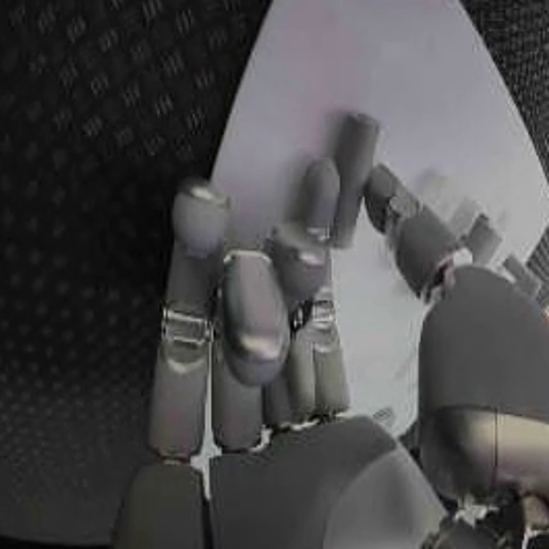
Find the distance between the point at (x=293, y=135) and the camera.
About 104mm
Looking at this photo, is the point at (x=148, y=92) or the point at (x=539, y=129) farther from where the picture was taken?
The point at (x=539, y=129)
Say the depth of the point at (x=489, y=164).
About 142mm
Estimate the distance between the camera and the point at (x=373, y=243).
About 148mm
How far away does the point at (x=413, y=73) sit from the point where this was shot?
About 100mm
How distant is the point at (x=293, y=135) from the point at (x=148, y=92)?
About 57mm
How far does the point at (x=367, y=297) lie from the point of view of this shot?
About 171mm
